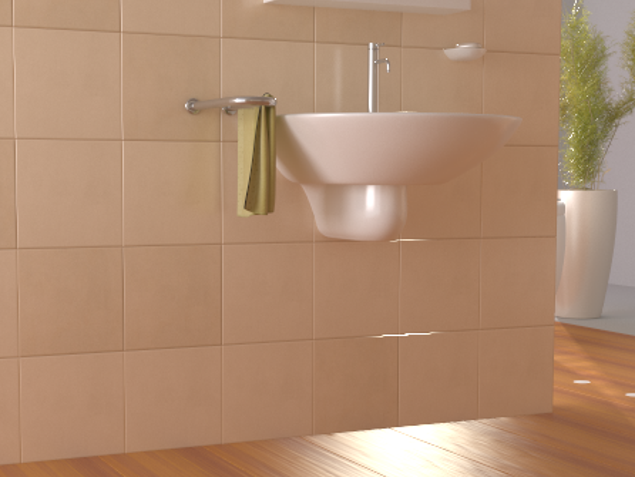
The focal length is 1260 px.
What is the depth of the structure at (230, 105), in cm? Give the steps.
Edges: (184, 108), (276, 103)
True size ≈ 22.6 cm
Apparent size = √((276 - 184)² + (108 - 103)²) = 92 px
Depth = focal length · true size / apparent size = 1260 · 22.6 / 92 = 309.5 cm
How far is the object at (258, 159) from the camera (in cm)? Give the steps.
Edges: (256, 106), (255, 215)
True size ≈ 27.2 cm
Apparent size = √((256 - 255)² + (215 - 106)²) = 109 px
Depth = focal length · true size / apparent size = 1260 · 27.2 / 109 = 314.4 cm
